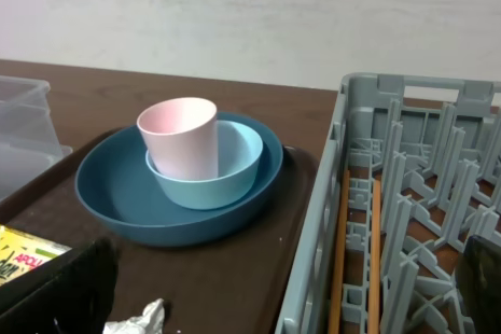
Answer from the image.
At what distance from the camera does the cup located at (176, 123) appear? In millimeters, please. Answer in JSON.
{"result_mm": 356}

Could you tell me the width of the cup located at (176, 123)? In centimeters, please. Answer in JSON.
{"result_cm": 6.6}

